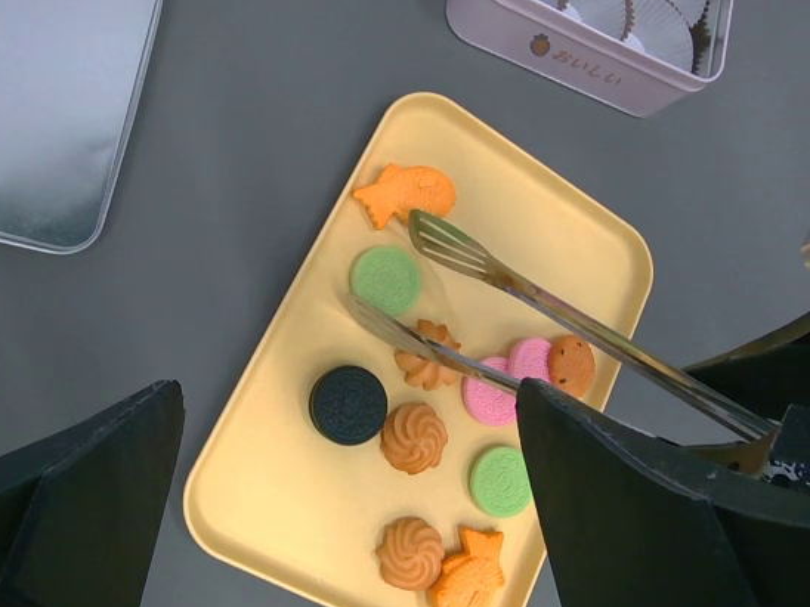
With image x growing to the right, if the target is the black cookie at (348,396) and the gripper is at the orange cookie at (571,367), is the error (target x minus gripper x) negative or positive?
negative
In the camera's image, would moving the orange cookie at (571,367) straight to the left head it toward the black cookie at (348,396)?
yes
